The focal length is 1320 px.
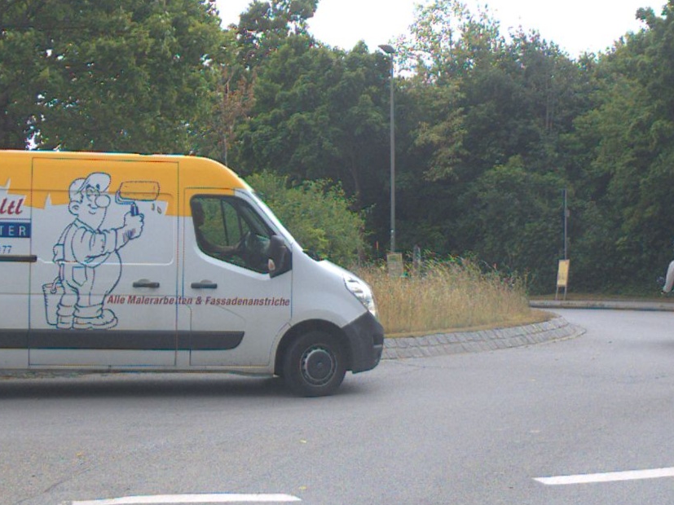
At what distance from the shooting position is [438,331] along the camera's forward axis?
18849 millimetres

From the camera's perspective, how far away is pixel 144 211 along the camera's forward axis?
1334 cm

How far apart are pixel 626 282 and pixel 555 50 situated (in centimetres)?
1019

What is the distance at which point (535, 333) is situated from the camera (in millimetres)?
20722

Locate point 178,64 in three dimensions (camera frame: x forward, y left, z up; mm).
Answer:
(20522, 2475, 2788)

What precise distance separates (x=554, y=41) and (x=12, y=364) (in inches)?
1512

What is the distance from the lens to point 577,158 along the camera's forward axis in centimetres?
4533

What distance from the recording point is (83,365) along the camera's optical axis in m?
13.3

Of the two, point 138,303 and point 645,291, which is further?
point 645,291

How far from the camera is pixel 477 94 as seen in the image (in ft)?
160

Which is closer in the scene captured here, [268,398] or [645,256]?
[268,398]

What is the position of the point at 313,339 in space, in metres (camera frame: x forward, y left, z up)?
(13.70, 0.25, -0.86)

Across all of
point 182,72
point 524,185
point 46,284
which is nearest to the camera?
point 46,284

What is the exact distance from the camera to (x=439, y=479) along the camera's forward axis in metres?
8.92

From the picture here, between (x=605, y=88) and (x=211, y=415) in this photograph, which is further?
(x=605, y=88)

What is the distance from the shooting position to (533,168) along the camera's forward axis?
1841 inches

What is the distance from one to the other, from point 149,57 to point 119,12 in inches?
149

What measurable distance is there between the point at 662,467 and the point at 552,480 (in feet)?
3.51

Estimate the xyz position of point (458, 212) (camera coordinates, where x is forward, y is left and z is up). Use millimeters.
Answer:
(49175, -4513, 1439)

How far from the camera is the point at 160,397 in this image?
13.5 metres

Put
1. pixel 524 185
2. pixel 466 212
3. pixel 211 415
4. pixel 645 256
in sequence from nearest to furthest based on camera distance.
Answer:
1. pixel 211 415
2. pixel 645 256
3. pixel 524 185
4. pixel 466 212

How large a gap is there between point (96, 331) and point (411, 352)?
5.80m

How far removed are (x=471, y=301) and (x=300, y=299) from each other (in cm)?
774
